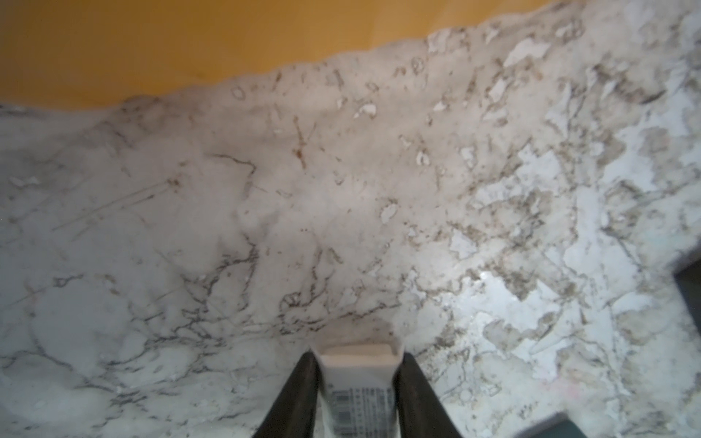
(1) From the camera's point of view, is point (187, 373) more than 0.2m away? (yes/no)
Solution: no
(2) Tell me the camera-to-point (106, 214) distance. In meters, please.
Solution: 0.089m
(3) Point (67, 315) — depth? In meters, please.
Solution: 0.096m
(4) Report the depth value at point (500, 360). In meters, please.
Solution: 0.101m
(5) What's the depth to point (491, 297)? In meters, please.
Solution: 0.096m
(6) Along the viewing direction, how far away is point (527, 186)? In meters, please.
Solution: 0.089m
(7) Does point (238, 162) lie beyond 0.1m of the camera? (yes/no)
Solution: no
